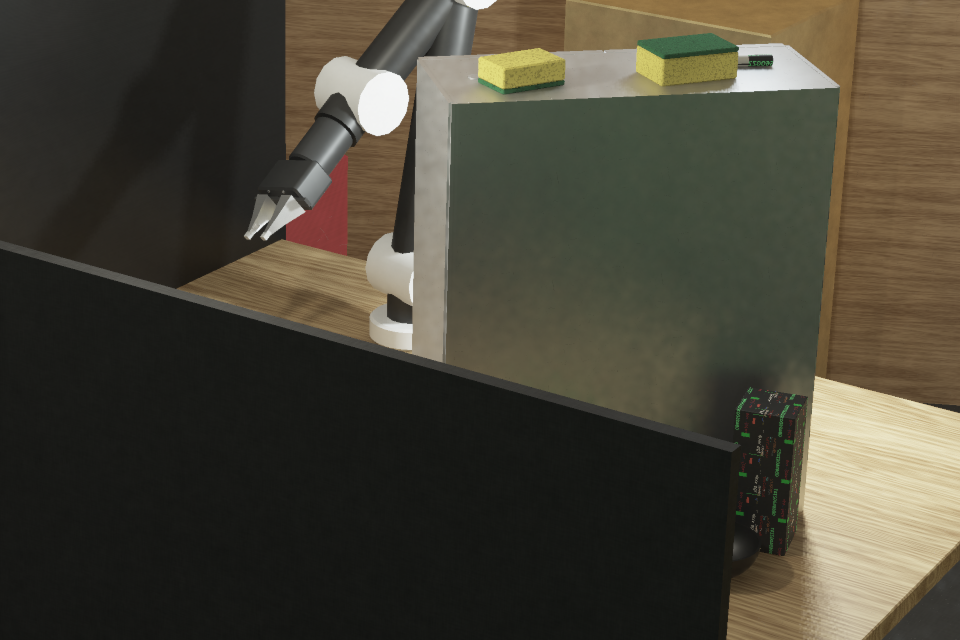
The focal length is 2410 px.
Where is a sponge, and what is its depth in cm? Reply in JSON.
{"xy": [687, 59], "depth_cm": 290.4}
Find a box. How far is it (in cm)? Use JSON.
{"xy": [770, 464], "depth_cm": 298.2}
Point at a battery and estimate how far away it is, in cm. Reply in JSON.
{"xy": [755, 60], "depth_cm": 298.9}
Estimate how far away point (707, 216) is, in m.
2.947
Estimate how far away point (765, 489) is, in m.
2.996
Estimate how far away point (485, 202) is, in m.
2.873
